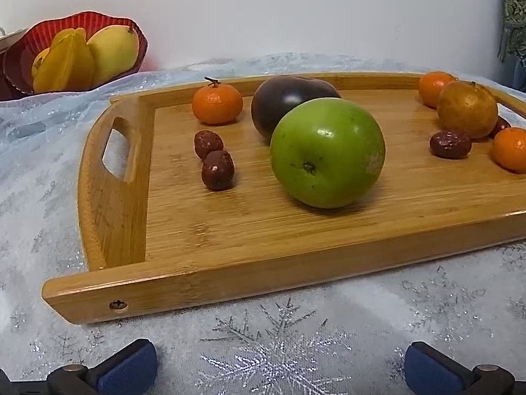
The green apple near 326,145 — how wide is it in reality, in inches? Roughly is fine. I'd put it at 2 in.
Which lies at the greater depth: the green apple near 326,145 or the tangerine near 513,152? The tangerine is the farther one.
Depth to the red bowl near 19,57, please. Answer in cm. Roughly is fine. About 41 cm from the camera.
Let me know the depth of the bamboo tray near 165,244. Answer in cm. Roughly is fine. Maybe 19 cm.
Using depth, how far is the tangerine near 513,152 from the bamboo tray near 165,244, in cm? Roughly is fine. About 24 cm, straight-line.
